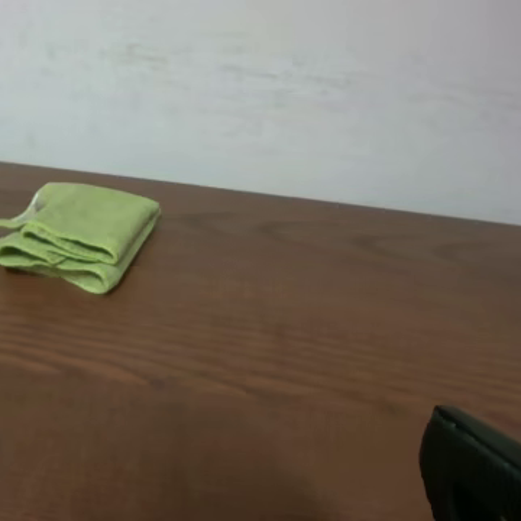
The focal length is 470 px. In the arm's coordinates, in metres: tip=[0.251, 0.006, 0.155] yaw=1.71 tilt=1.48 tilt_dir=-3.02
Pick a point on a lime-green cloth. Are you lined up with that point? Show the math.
Lime-green cloth: pixel (81, 229)
Where the gripper would land if it went straight down: below the picture
Error right in the picture ≈ -0.093 m
Error up in the picture ≈ 0.306 m
Picture right, in the arm's axes = (cos(yaw), sin(yaw)) = (cos(1.71), sin(1.71)) = (-0.139, 0.990)
Picture up, in the arm's axes = (-sin(yaw), cos(yaw)) = (-0.990, -0.139)
Move = error right · picture right + error up · picture up = -0.093 · (-0.139, 0.990) + 0.306 · (-0.990, -0.139) = (-0.290, -0.135) m
New position = tip + move = (0.251, 0.006) + (-0.290, -0.135) = (-0.039, -0.129) m
Length of the move = √((-0.290)² + (-0.135)²) = 0.320 m
Lined up (within 0.02 m)? 0.320 ≥ 0.02, so no
